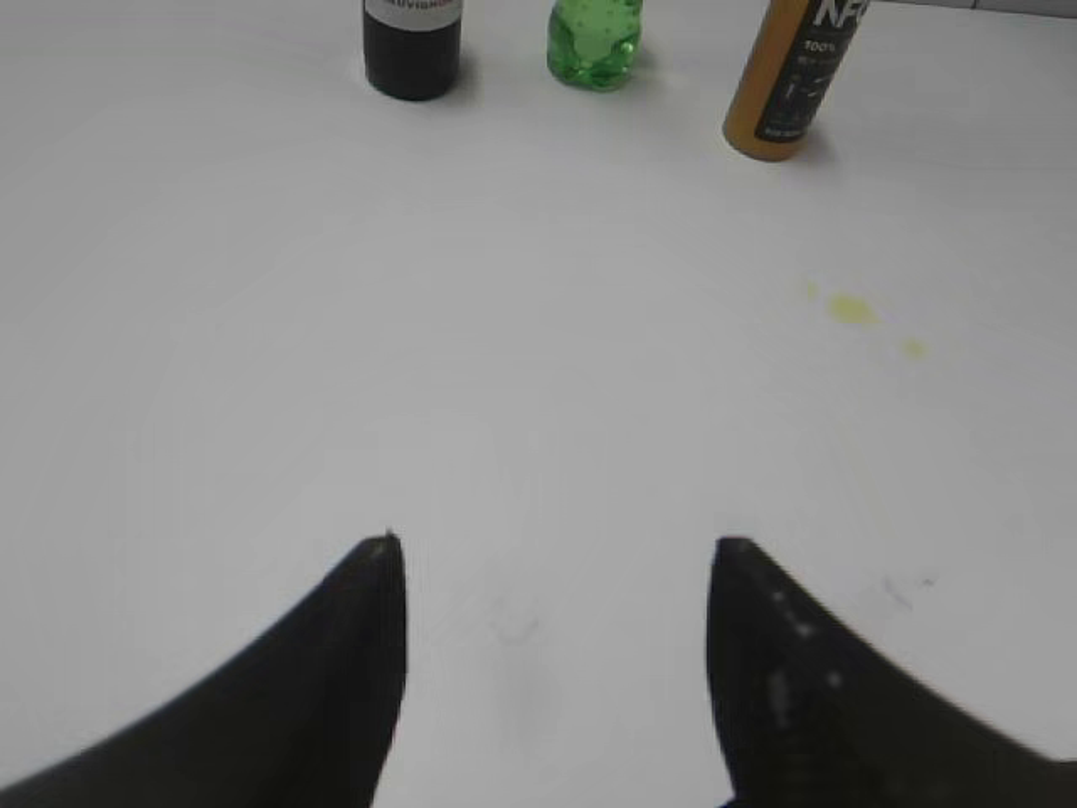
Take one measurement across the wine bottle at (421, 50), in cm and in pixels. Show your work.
Physical span ~ 5.5 cm
Endpoints: (364, 50), (458, 50)
Apparent span = 458 - 364 = 94 px
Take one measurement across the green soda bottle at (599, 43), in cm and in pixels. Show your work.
Physical span ~ 5.4 cm
Endpoints: (550, 41), (637, 46)
Apparent span = sqrt((637 - 550)**2 + (46 - 41)**2) = 87 px
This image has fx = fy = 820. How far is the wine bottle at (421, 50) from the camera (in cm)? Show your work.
Distance from the camera = focal length * physical span / apparent span = 820 * 5.5 / 94 = 48.0 cm
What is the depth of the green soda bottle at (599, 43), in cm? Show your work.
Distance from the camera = focal length * physical span / apparent span = 820 * 5.4 / 87 = 50.9 cm
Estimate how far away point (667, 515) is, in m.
0.353
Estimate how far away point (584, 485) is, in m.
0.358
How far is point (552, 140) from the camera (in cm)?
49.6
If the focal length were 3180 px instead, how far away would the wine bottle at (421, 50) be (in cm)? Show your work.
Distance from the camera = focal length * physical span / apparent span = 3180 * 5.5 / 94 = 186.1 cm
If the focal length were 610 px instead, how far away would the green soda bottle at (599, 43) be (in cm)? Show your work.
Distance from the camera = focal length * physical span / apparent span = 610 * 5.4 / 87 = 37.9 cm
